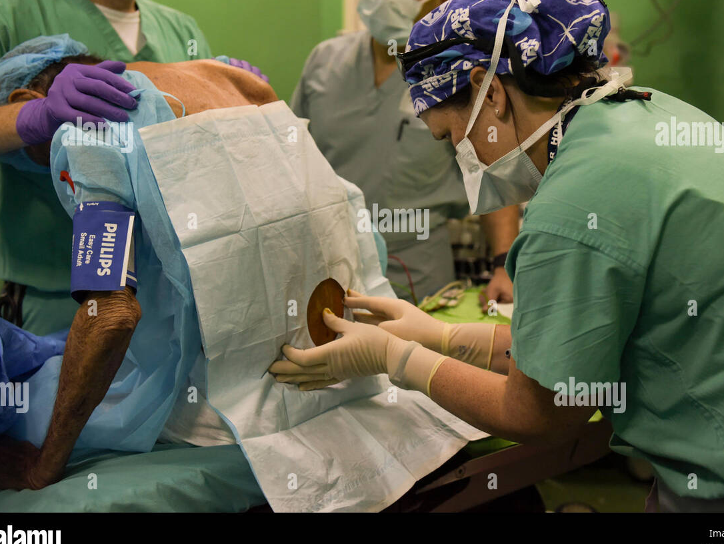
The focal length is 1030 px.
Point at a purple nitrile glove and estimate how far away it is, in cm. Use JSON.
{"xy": [77, 101], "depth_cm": 129.5}
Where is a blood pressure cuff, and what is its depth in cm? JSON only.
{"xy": [102, 248], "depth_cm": 122.5}
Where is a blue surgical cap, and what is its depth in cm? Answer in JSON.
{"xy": [528, 33], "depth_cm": 118.4}
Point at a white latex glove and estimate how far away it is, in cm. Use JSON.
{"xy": [358, 358], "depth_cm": 133.6}
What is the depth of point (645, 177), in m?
1.106
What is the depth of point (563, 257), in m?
1.099
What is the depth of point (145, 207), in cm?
128.0
